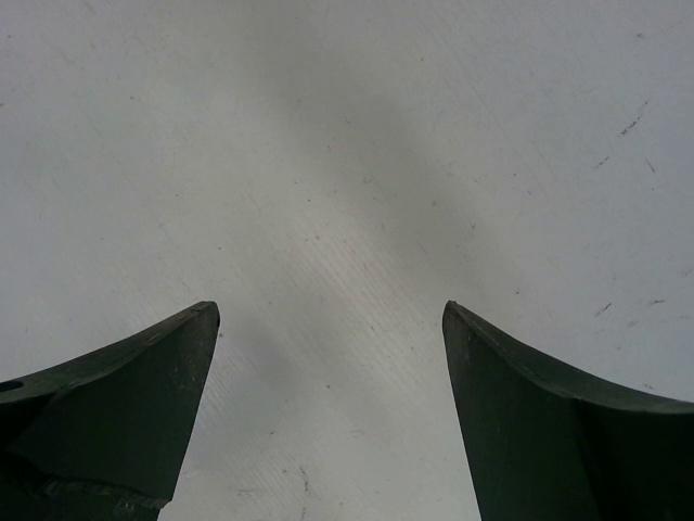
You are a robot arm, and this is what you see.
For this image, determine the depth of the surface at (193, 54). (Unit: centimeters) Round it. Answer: 26 cm
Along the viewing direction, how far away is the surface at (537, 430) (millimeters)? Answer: 79 mm
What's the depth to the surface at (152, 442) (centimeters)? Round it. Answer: 10 cm
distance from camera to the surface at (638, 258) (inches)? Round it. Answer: 12 in
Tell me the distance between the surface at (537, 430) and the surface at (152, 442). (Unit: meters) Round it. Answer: 0.09 m
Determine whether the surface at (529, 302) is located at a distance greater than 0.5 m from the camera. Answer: No
